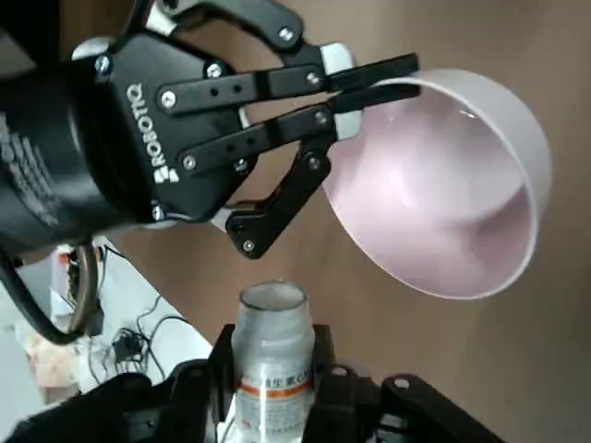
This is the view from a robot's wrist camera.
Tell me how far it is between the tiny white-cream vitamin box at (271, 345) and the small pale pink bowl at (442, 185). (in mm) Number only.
139
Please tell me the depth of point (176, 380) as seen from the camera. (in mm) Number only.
104
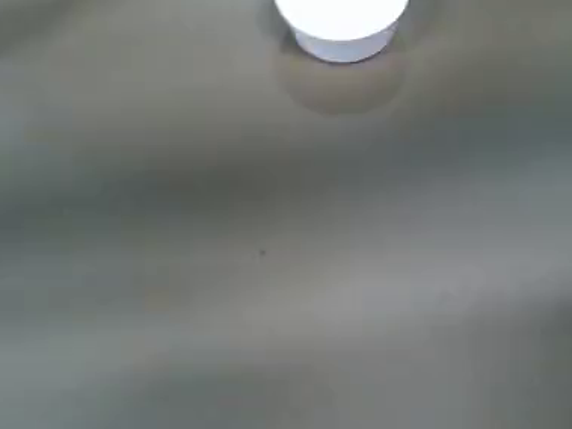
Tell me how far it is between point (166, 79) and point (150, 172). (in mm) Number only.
98
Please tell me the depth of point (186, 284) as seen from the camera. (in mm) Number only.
482
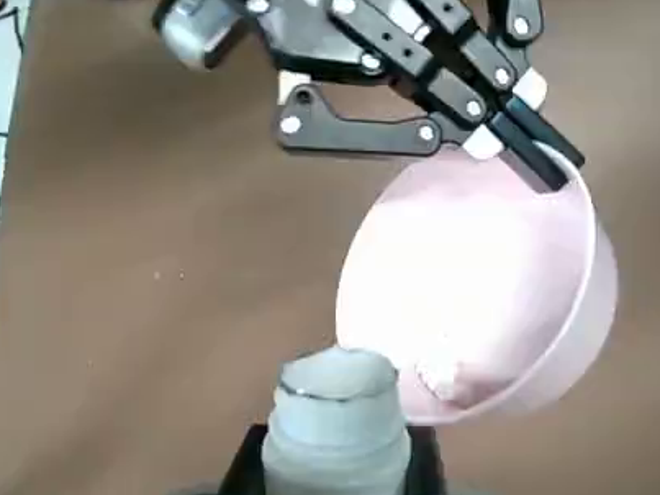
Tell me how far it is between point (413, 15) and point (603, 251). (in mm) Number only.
105
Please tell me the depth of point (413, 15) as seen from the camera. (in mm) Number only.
213
